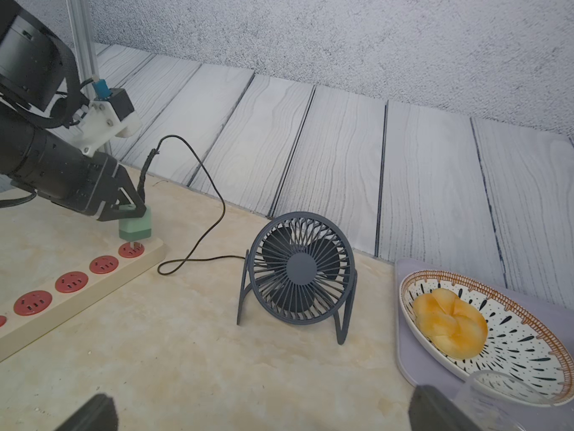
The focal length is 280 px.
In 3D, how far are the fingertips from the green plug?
35.2 cm.
